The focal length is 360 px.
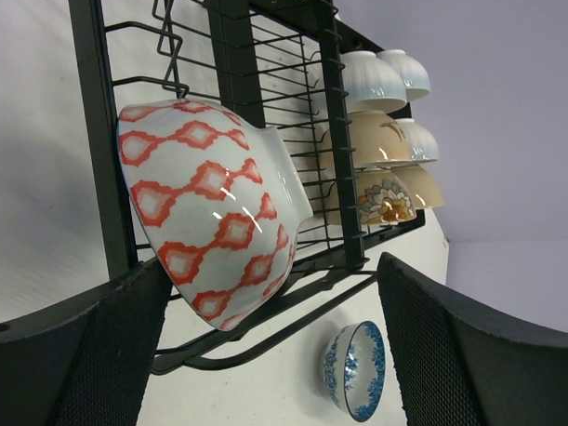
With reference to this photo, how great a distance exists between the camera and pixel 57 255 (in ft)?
0.79

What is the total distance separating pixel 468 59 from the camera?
60.3 centimetres

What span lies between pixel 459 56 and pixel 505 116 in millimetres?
161

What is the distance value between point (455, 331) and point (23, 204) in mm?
252

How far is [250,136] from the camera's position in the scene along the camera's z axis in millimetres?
162

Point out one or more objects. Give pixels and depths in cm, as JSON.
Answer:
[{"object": "red-patterned bowl", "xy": [206, 206], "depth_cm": 13.8}]

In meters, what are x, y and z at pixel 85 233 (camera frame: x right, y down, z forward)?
(-0.139, 0.015, 0.255)

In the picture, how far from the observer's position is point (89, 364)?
8.6 cm

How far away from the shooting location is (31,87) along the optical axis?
23.6 cm

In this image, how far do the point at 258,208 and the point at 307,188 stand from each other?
304 millimetres

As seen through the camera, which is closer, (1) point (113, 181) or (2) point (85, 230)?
(1) point (113, 181)

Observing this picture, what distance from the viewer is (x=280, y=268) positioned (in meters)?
0.16

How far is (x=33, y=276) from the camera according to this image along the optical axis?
228 mm

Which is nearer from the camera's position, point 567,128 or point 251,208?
point 251,208

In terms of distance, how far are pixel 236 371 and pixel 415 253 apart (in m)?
0.54

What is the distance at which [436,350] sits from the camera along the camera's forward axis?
3.39 inches

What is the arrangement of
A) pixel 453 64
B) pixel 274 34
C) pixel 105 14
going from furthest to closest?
pixel 453 64, pixel 274 34, pixel 105 14

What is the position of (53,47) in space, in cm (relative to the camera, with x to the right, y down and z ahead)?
(-15.7, -11.3, 24.8)
